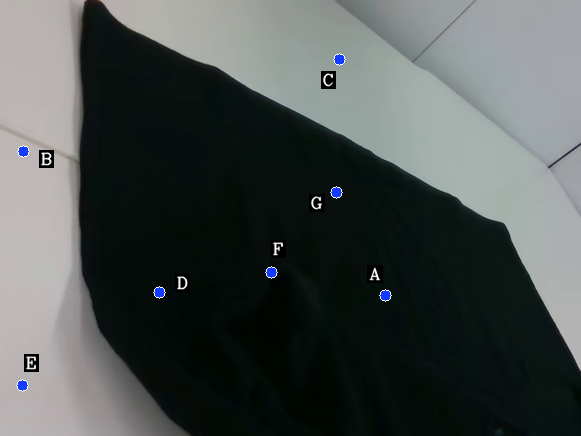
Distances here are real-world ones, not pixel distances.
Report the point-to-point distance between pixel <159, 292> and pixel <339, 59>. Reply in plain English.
In the real scene, pixel <159, 292> and pixel <339, 59> are separated by 47.4 centimetres, point to point.

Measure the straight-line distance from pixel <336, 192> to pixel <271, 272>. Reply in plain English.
The distance from pixel <336, 192> to pixel <271, 272> is 14.0 centimetres.

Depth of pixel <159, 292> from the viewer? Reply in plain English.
In camera coordinates, pixel <159, 292> has a depth of 26.4 centimetres.

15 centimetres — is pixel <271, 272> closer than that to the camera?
no

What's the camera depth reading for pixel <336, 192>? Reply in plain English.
The range from the camera to pixel <336, 192> is 44.9 centimetres.

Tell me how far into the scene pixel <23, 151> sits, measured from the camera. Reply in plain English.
The camera is separated from pixel <23, 151> by 26.8 centimetres.

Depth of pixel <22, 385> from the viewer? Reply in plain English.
As far as I can tell, pixel <22, 385> is 20.2 centimetres from the camera.

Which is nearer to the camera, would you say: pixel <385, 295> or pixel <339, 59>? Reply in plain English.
From the camera's viewpoint, the closer of pixel <385, 295> and pixel <339, 59> is pixel <385, 295>.

